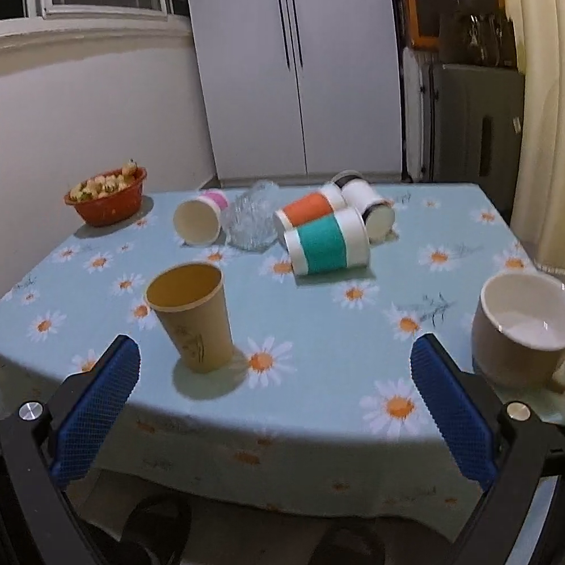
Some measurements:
[request] Does nudging the beige mug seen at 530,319 on its right side, as the camera sees it, move it farther or closer, relative to the brown paper cup seen at 193,281?
[reply] closer
[request] Is the beige mug less or more of a hazard to an arm working on the left side of the view than to one on the right?
[reply] less
[request] Scanning the picture left to right like English text, which would you reach first, the brown paper cup seen at 193,281 or the orange-sleeved cup seen at 325,199?
[reply] the brown paper cup
